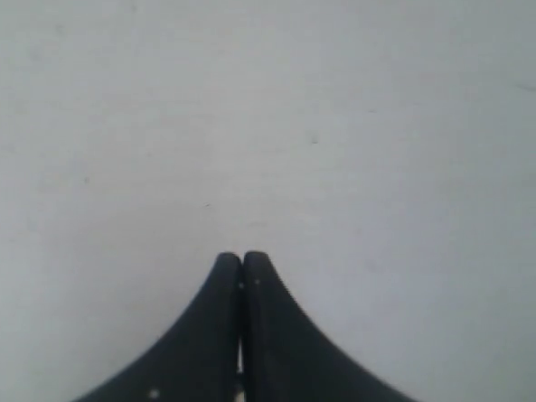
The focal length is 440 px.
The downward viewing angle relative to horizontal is 72 degrees.
